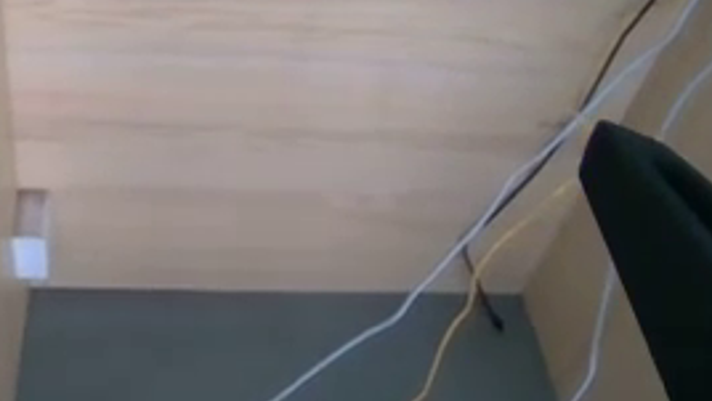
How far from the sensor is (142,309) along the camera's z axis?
1.231m

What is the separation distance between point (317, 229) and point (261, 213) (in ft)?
0.279

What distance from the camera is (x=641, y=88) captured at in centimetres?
112.0

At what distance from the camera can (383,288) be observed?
134.2 cm

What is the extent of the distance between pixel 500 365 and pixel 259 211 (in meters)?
0.402

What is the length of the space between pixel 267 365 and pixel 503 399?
12.56 inches

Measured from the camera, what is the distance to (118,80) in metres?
0.979

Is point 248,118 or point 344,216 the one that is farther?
point 344,216

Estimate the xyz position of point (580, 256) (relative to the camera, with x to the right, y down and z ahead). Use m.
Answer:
(0.282, 0.073, 1.246)

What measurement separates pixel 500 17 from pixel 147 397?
2.075 feet

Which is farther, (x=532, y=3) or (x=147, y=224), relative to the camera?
(x=147, y=224)

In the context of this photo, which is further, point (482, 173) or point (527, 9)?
point (482, 173)

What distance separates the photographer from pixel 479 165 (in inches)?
46.62

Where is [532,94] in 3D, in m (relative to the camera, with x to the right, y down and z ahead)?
(0.200, -0.123, 1.111)

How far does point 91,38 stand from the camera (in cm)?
93.1

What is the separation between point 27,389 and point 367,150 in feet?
1.734

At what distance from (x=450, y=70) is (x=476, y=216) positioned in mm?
263

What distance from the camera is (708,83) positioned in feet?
3.372

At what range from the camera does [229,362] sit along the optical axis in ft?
3.965

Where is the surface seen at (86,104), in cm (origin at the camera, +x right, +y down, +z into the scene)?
(-30.5, -10.7, 99.3)

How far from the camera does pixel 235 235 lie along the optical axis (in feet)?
3.943
